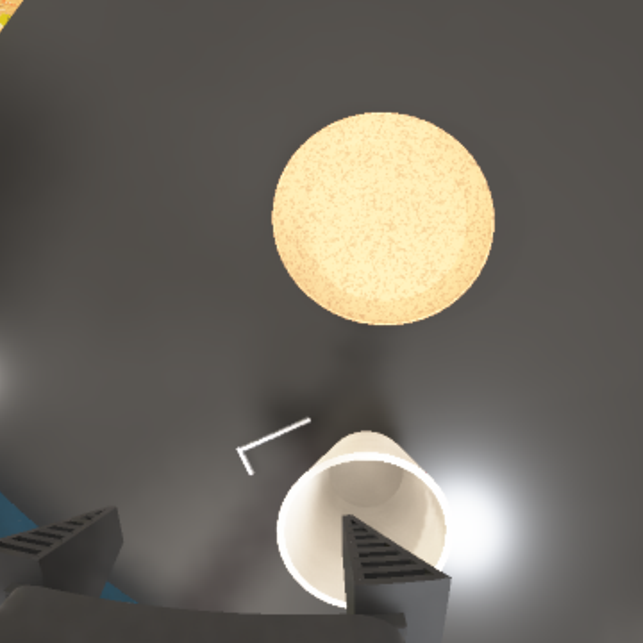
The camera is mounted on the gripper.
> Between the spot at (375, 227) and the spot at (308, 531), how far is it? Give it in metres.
0.184
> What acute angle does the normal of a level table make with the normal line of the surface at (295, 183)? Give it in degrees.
38
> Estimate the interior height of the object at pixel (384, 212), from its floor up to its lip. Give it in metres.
0.012
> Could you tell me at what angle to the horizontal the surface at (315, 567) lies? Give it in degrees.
84
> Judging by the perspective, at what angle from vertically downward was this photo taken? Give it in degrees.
6
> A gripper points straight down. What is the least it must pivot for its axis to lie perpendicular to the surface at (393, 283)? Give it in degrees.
0
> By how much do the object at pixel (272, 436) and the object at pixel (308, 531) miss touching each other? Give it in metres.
0.021
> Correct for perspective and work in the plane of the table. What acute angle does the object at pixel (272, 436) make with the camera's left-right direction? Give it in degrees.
25
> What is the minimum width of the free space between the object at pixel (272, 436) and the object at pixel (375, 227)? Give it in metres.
0.067
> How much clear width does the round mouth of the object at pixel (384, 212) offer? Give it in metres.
0.136
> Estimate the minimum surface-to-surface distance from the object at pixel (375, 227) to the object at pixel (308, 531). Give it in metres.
0.065
